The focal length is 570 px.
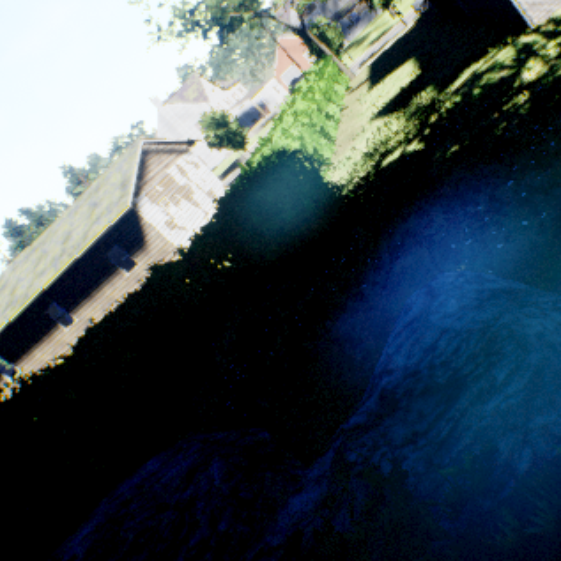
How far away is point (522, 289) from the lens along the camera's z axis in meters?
2.73

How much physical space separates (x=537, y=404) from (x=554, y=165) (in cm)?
741

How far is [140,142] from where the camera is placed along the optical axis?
31744 millimetres

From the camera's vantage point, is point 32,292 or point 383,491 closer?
point 383,491

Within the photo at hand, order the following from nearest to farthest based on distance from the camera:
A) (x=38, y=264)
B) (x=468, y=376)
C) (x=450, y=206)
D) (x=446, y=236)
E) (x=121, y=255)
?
(x=468, y=376) → (x=446, y=236) → (x=450, y=206) → (x=38, y=264) → (x=121, y=255)

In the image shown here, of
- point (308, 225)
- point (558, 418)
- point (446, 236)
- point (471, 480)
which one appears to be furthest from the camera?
point (308, 225)

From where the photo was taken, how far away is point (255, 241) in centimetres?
1388

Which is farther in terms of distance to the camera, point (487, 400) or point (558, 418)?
point (487, 400)

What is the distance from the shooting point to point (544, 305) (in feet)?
7.65

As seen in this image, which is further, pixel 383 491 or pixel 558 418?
pixel 383 491

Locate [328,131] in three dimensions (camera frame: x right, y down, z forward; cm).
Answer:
(213, -651, 2406)

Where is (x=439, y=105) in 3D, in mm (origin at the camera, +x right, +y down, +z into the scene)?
(4231, -4656, 14191)

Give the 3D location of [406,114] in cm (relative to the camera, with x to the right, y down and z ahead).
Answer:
(428, -567, 1835)

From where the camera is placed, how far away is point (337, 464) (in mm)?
2449

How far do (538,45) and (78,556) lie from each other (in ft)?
42.7

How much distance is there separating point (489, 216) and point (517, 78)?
552 centimetres

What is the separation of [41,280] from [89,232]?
3.75m

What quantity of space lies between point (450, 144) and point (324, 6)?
2718 inches

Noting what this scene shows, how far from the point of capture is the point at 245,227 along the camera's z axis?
1379 cm

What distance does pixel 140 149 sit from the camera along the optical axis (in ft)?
103

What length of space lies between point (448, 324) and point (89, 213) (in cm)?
3076

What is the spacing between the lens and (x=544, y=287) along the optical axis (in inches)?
246

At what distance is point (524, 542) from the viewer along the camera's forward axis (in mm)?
1303
